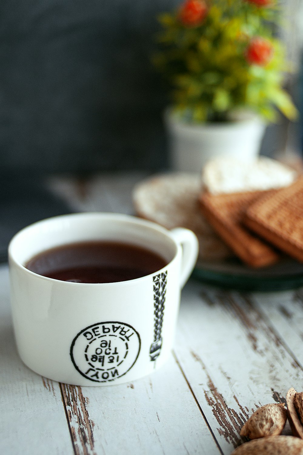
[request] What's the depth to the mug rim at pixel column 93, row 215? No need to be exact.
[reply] Around 0.40 m
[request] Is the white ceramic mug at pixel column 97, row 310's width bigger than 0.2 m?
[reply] No
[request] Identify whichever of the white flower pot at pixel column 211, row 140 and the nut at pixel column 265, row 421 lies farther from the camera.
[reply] The white flower pot
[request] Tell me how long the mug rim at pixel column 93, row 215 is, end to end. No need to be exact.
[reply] Around 0.10 m
